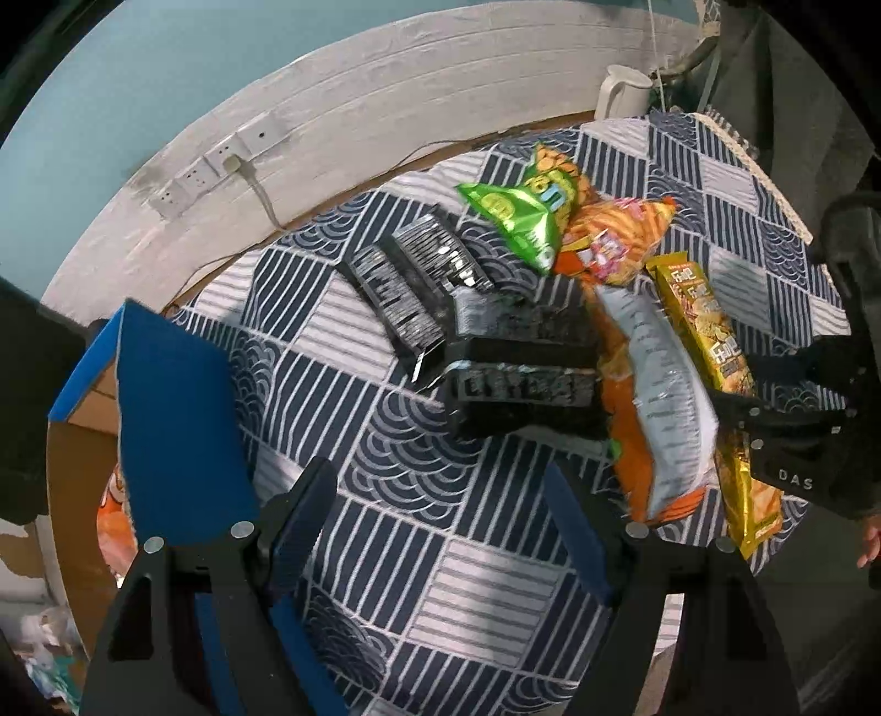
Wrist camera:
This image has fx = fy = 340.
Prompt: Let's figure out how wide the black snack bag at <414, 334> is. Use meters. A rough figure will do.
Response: ~0.03 meters

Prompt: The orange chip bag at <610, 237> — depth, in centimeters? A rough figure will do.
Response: ~18 centimeters

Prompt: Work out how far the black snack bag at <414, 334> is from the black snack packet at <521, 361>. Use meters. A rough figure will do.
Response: ~0.07 meters

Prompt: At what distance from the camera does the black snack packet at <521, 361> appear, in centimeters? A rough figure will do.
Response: ~17 centimeters

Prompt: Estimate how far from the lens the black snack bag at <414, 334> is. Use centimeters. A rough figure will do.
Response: ~21 centimeters

